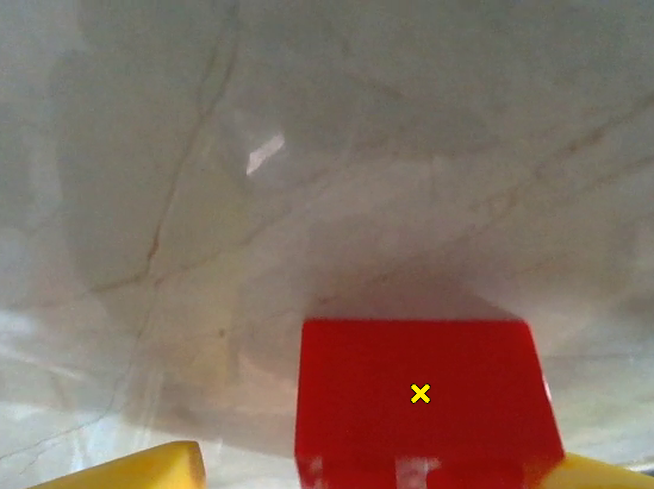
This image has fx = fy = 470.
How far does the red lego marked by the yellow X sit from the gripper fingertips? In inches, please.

approx. 1.6 in

